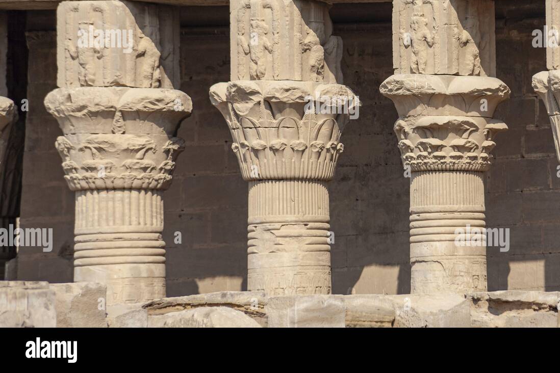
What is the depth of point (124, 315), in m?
18.875
